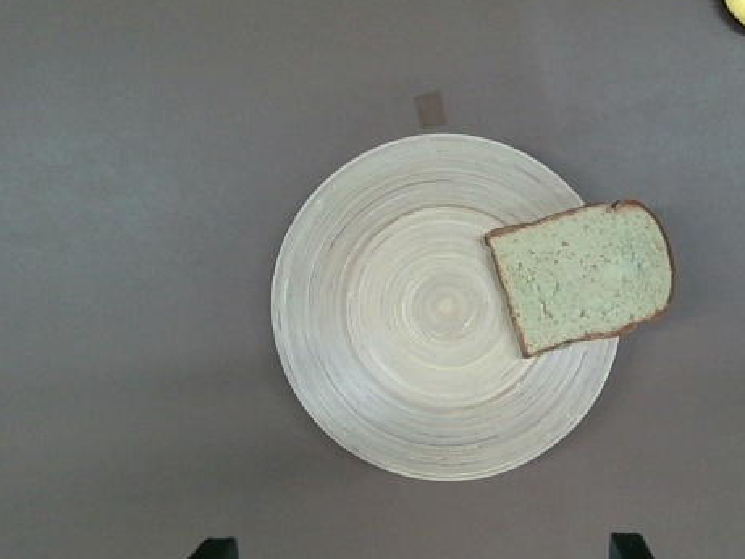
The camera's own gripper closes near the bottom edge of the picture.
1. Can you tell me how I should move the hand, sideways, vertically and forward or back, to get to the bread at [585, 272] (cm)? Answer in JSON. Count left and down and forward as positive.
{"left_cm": -11, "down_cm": -6, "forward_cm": 36}
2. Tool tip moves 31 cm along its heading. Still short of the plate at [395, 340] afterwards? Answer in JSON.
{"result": true}
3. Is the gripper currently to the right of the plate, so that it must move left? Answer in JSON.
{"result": true}
